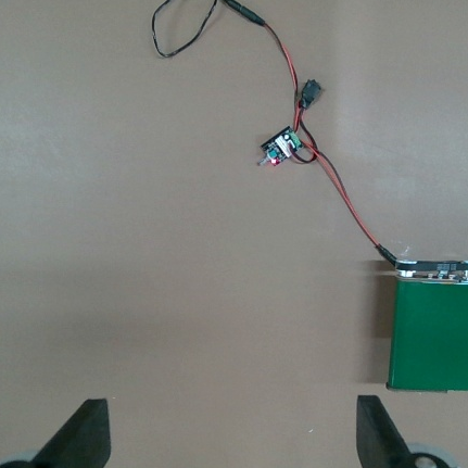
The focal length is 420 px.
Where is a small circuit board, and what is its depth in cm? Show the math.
Position in the image: (278, 148)
Edges: (258, 162), (297, 136)
Size in pixels = sqrt((297 - 258)**2 + (162 - 136)**2) = 47 px
Actual size ~ 6.5 cm
Depth = focal length * actual size / size in pixels = 420 * 6.5 / 47 = 58.1 cm
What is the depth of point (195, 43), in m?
0.58
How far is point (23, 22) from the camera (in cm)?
57.3
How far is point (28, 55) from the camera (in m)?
0.58
